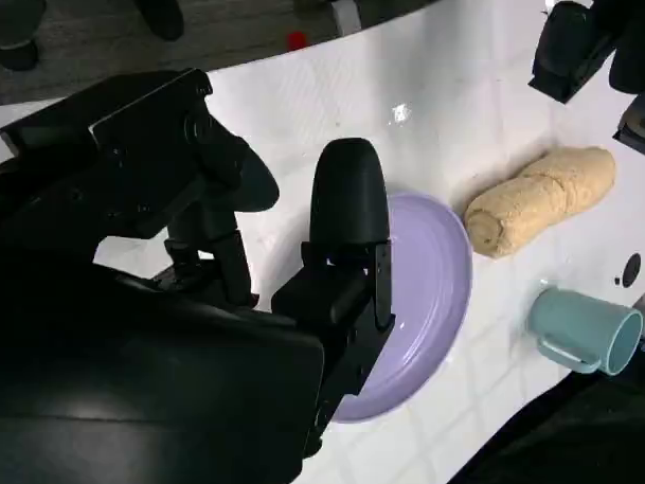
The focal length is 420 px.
Operator: Tell me the distance from the camera to the plate at <428, 288>. A rough figure will do.
Robot: 40 cm
Operator: Check whether the distance from the camera to the surface at <601, 465> exceeds 39 cm.
Robot: Yes
Operator: Need depth of the surface at <393, 99> from the camera. A rough figure will do.
Robot: 33 cm
